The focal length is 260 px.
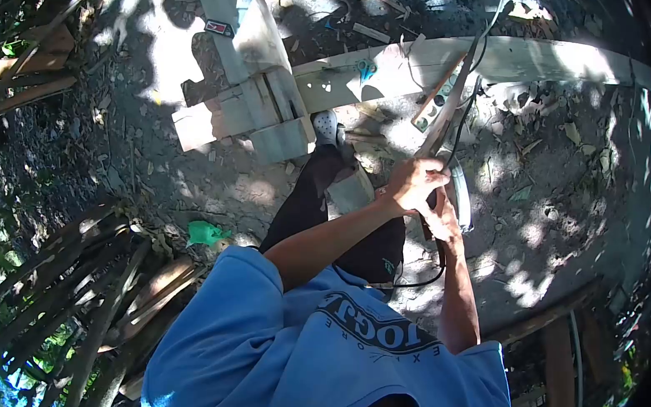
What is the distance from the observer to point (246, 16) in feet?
1.843

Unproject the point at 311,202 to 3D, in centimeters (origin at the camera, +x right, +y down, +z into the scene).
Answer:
(-3.8, -0.3, 70.2)

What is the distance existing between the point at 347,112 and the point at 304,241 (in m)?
0.882

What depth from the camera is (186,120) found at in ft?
2.881

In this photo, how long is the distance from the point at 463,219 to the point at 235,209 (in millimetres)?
1243

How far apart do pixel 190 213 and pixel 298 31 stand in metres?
1.280

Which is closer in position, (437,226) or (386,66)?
(437,226)

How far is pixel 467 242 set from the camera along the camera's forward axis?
1.331 m

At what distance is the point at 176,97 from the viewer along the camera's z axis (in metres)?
1.148

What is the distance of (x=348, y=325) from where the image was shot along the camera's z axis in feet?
1.014

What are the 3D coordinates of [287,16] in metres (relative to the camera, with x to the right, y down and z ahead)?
(-0.146, -0.847, 0.920)

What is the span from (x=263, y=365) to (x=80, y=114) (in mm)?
2247

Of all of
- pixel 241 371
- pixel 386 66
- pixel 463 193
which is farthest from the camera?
pixel 386 66

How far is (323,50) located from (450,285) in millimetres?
1036

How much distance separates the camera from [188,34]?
96.3cm

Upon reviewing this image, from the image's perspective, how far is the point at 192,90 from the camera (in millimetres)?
1123

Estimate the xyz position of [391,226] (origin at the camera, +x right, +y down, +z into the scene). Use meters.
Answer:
(0.257, 0.089, 0.965)

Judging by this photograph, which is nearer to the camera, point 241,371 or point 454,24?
point 241,371

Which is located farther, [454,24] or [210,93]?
[210,93]

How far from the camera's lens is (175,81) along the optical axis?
1.110m

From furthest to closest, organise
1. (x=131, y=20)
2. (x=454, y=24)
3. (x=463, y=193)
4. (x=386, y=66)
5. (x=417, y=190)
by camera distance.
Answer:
(x=131, y=20), (x=454, y=24), (x=386, y=66), (x=463, y=193), (x=417, y=190)

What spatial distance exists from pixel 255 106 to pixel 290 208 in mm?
370

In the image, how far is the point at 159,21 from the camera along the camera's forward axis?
2.988 ft
